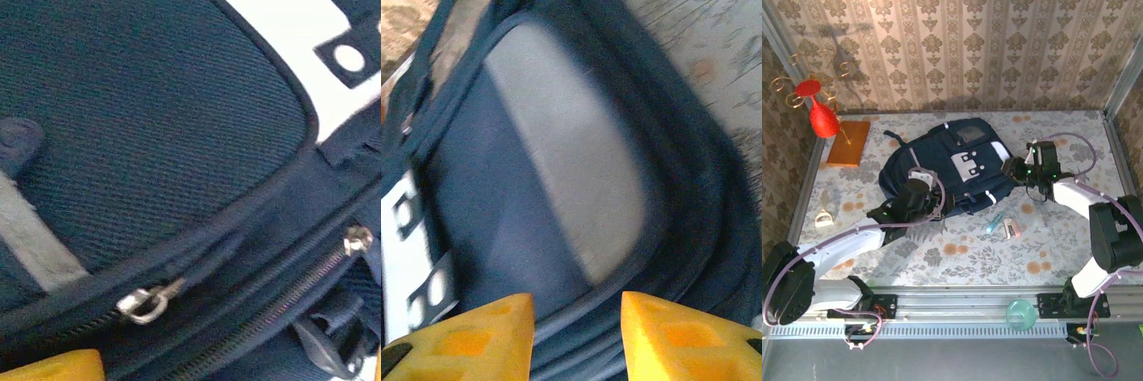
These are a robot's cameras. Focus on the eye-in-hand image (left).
Measured against the claw, the black buckle @ <330, 343> lies right.
The forward offset of the black buckle @ <330, 343> from the gripper's fingertips along the approach axis is 5.1 cm.
